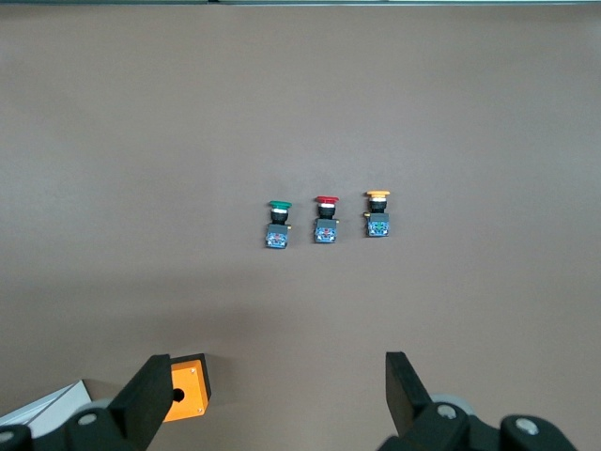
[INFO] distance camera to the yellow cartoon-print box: Not in this picture
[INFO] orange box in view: Yes
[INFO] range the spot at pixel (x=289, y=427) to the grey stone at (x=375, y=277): Grey stone not found
